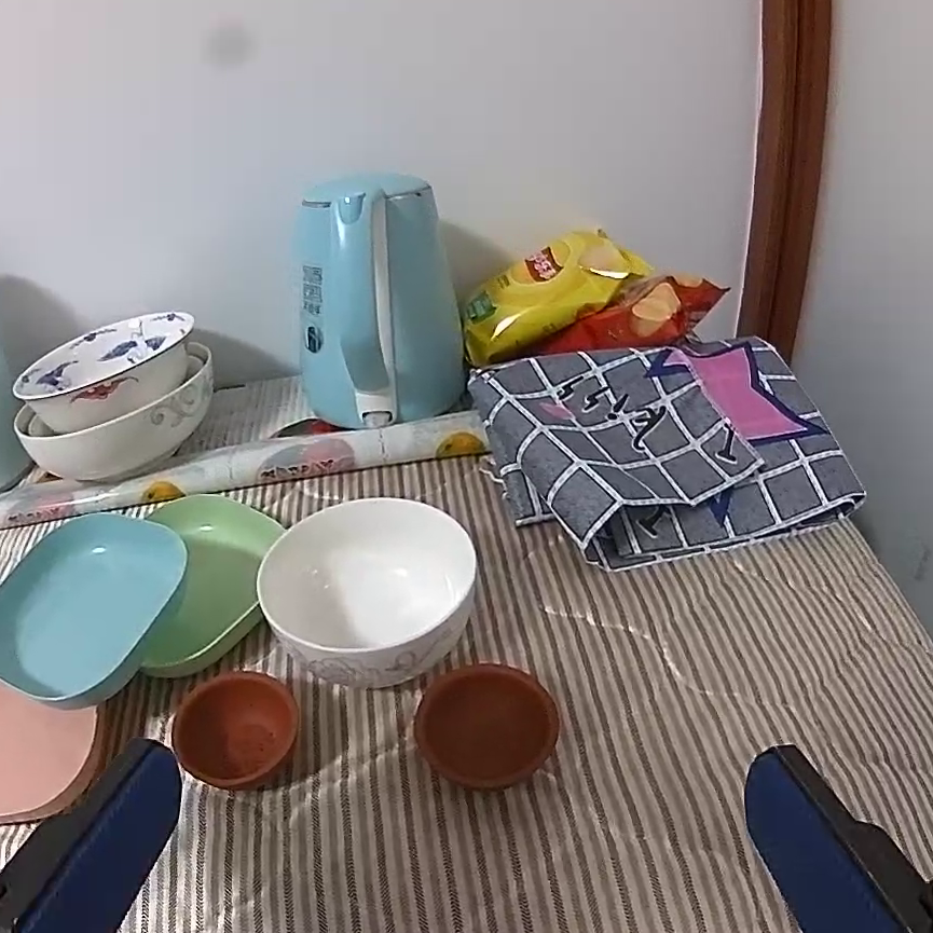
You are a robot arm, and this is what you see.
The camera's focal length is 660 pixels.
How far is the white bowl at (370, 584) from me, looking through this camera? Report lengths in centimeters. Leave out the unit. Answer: 40.9
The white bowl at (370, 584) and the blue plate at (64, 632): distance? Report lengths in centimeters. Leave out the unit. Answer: 20.6
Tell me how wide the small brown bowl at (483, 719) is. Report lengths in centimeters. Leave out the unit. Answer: 7.0
